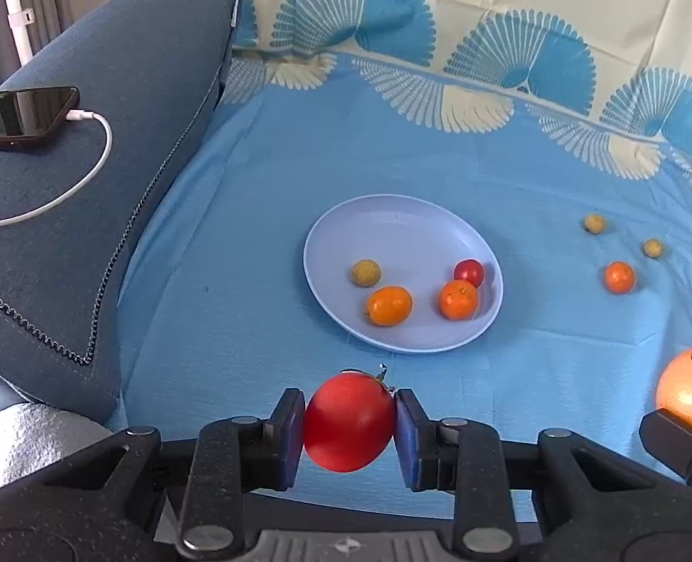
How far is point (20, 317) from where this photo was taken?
0.259m

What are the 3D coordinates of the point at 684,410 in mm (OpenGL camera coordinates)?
(123, -47, -136)

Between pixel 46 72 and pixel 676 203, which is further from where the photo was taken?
pixel 676 203

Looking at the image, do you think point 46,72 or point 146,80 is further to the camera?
point 146,80

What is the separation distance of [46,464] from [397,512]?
25.1 cm

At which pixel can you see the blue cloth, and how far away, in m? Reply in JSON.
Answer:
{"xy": [250, 217], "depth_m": 0.493}

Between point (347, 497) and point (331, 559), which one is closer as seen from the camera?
point (331, 559)

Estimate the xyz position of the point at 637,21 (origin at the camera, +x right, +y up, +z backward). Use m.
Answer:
(0.493, 0.444, -0.606)

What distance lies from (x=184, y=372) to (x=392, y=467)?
18.7 cm

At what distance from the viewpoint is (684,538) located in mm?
50

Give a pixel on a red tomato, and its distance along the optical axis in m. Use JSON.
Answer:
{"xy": [349, 422], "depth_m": 0.133}

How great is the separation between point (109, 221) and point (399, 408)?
34.2 centimetres

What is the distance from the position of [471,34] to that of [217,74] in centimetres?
39.6

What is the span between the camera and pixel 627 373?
424mm

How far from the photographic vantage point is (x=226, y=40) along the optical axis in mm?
628

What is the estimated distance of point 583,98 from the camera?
0.712m

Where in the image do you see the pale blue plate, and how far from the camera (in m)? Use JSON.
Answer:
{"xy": [403, 236], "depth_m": 0.497}

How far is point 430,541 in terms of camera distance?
0.060 meters

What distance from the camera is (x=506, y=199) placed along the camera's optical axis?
0.567 m

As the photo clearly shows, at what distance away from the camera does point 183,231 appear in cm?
46.7
